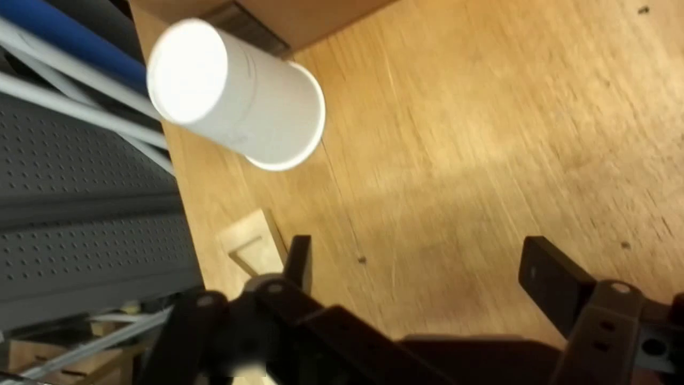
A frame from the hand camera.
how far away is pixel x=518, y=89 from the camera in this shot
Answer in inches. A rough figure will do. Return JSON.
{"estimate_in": 11}
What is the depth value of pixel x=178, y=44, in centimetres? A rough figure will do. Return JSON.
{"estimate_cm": 23}
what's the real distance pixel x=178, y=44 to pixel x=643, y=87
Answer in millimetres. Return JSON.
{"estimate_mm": 283}
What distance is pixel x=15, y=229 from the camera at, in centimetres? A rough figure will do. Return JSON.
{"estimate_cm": 77}
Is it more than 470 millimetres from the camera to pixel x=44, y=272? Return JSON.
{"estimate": true}
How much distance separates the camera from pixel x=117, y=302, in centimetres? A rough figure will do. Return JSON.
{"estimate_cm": 91}
